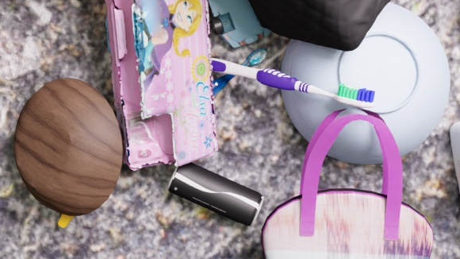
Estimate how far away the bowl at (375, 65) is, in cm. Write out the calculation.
Endpoints: (281, 92), (450, 92)
Physical size ≈ 14.4 cm
Apparent size = 450 - 281 = 169 px
Focal length ≈ 730 px
Distance = focal length * physical size / apparent size = 730 * 14.4 / 169 = 62.2 cm
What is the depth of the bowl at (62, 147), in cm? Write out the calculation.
Endpoints: (71, 78), (71, 216)
Physical size ≈ 11.6 cm
Apparent size = 216 - 78 = 138 px
Distance = focal length * physical size / apparent size = 730 * 11.6 / 138 = 61.4 cm
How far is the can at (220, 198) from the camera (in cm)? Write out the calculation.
Endpoints: (173, 173), (259, 212)
Physical size ≈ 8.3 cm
Apparent size = sqrt((259 - 173)^2 + (212 - 173)^2) = 94 px
Distance = focal length * physical size / apparent size = 730 * 8.3 / 94 = 64.5 cm
